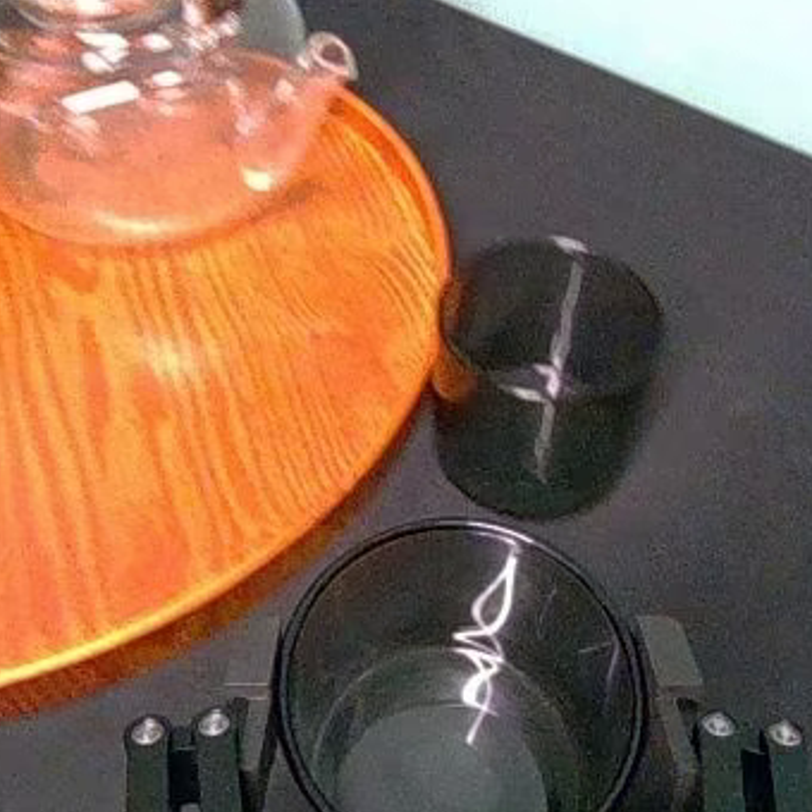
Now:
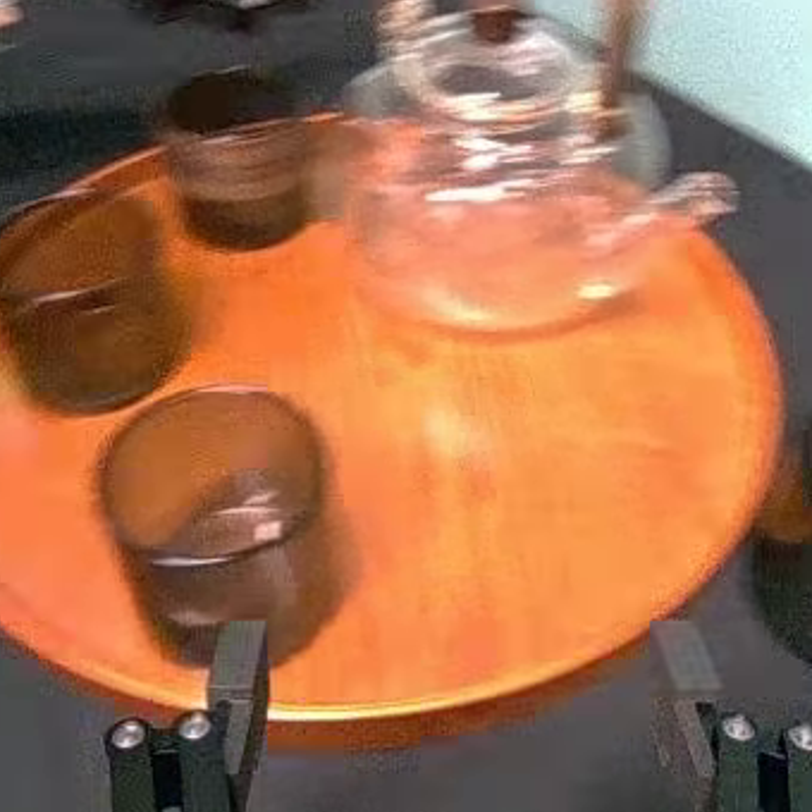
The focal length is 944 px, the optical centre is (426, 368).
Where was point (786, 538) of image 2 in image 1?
[454, 395]
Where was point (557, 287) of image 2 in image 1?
[216, 184]
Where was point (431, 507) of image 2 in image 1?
[105, 438]
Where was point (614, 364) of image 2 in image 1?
[293, 254]
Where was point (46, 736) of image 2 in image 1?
out of view
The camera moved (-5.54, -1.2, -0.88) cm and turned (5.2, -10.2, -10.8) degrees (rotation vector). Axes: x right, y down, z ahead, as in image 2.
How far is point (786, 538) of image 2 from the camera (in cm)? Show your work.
Match in image 1: (454, 395)
Lens distortion: small
Corrected for the turn = (454, 395) rotated by (-5.2, 10.2, 10.8) degrees = (611, 503)
Disparity in x = 611 - 786 = -175 px
Pixels from centre = 611 - 426 = 185 px
Depth = (focal length * move right - pixels from centre * move ahead) / disparity = (944 * (-5.54) - 185 * (-0.88)) / (-175) = (-5229.76 - (-162.8)) / (-175) = -5066.96 / (-175) = 29.0 cm
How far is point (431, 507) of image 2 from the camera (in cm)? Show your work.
Match in image 1: (105, 438)
Lens distortion: small
Corrected for the turn = (105, 438) rotated by (-5.2, 10.2, 10.8) degrees = (266, 476)
Disparity in x = 266 - 431 = -165 px
Pixels from centre = 266 - 426 = -160 px
Depth = (focal length * move right - pixels from centre * move ahead) / disparity = (944 * (-5.54) - (-160) * (-0.88)) / (-165) = (-5229.76 - 140.8) / (-165) = -5370.56 / (-165) = 32.5 cm
